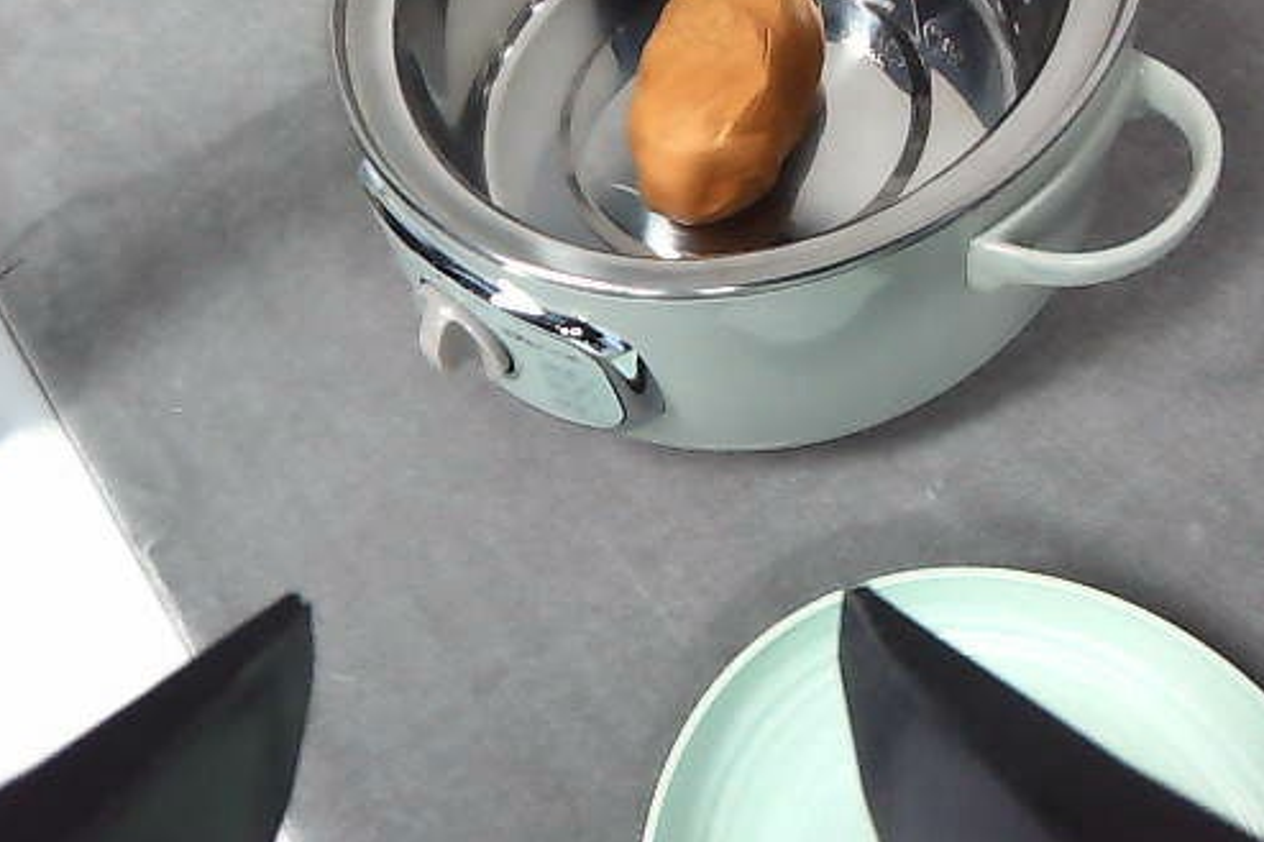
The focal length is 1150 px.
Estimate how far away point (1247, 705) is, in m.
0.327
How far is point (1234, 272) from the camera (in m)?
0.403
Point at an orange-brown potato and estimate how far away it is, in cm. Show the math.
Location: (722, 106)
Opposite edges: (637, 74), (813, 111)
Size in pixels = √((813 - 637)² + (111 - 74)²) = 180 px
True size ≈ 6.0 cm
Depth = focal length · true size / size in pixels = 1150 · 6.0 / 180 = 38.3 cm
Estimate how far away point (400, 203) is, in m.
0.339
